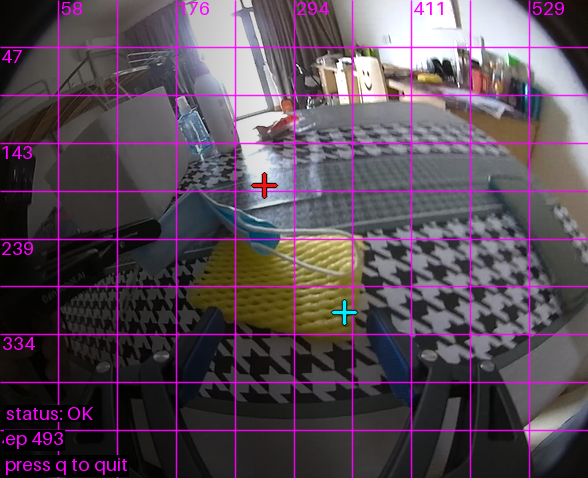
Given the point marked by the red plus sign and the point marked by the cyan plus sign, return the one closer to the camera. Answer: The point marked by the cyan plus sign
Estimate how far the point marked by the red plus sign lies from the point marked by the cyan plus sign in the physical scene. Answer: 0.17 m
